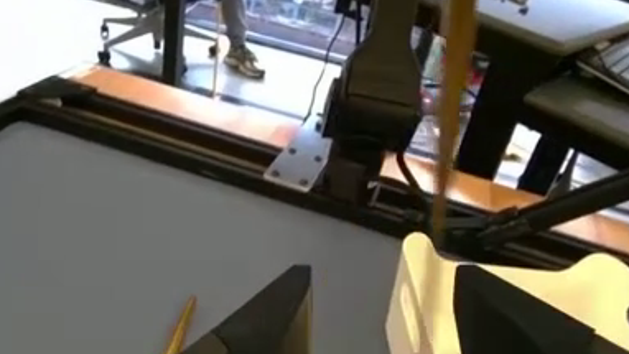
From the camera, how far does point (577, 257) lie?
550 mm

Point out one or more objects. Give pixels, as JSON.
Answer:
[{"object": "stick", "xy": [458, 40]}]

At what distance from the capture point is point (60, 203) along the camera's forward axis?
0.48m

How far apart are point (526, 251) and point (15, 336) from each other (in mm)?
450

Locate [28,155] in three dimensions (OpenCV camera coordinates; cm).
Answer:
(-28.0, -2.1, 53.1)

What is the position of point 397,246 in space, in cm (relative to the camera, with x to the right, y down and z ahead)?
(8.2, 6.8, 51.8)

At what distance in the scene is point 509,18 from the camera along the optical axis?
2.640 feet

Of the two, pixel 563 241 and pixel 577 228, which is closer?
pixel 563 241

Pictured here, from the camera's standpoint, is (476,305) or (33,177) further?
(33,177)

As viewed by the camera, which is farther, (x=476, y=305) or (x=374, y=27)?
(x=374, y=27)

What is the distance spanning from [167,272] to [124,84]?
340 mm

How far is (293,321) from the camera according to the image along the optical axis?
0.259ft

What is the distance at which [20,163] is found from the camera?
1.697 ft

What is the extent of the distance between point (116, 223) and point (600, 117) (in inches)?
26.16

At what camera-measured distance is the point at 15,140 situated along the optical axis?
0.55m

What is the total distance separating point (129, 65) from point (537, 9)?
220.7cm

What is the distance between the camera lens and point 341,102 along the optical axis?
46.6 cm

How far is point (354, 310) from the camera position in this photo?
0.43 meters
